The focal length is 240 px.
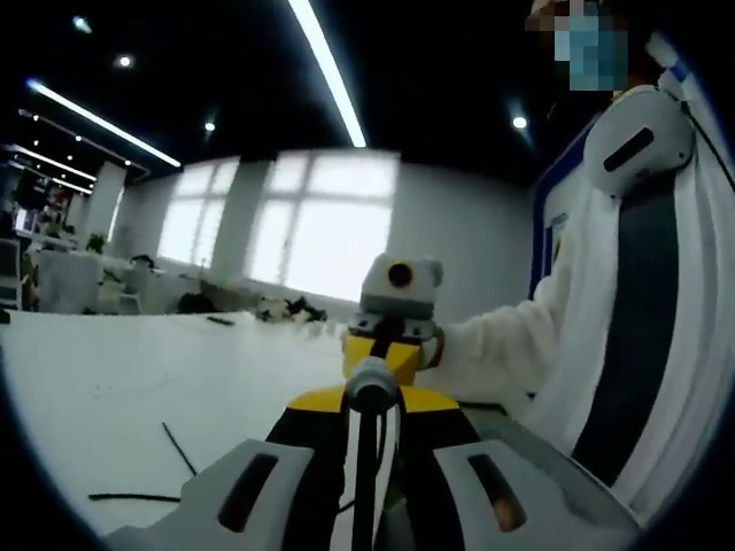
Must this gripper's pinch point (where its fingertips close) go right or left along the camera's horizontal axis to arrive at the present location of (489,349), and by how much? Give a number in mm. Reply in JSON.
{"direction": "right", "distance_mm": 165}

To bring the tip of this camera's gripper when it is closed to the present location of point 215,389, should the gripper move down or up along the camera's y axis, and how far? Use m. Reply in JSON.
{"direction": "down", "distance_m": 0.236}

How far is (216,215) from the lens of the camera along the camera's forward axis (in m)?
2.803

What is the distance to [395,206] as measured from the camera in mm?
2463

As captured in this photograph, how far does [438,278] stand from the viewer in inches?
10.29

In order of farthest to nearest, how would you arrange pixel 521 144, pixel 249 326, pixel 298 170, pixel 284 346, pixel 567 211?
1. pixel 298 170
2. pixel 521 144
3. pixel 567 211
4. pixel 249 326
5. pixel 284 346

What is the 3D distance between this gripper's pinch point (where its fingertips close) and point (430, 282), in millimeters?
146

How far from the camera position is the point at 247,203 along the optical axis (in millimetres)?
2744

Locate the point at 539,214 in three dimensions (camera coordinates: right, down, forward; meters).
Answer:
(1.729, -0.649, 2.001)

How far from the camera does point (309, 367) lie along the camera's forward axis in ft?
2.835

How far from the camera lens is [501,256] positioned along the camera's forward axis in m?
2.245

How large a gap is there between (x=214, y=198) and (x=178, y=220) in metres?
0.861

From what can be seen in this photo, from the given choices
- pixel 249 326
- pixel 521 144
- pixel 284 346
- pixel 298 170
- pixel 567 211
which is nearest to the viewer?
pixel 284 346

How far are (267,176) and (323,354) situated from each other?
2595 mm

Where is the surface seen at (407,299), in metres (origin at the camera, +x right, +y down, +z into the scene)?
(0.035, 0.021, 0.234)

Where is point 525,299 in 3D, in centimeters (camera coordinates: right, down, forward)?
(160.8, 22.7, 215.7)

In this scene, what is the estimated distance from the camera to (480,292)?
225.8 cm

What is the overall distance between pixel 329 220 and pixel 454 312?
162.8cm

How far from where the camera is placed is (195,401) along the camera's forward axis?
0.402 metres

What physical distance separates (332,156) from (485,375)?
287.7 cm

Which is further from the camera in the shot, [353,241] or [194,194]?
[194,194]

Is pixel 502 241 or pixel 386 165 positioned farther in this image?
pixel 386 165

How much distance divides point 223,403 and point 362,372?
1.806 feet

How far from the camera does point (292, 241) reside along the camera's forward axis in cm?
261.7

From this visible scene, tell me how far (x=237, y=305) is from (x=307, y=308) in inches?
35.67

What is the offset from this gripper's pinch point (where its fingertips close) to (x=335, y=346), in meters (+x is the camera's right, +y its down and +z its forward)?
(-0.197, 0.323, 1.184)

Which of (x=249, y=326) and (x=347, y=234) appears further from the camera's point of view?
(x=347, y=234)
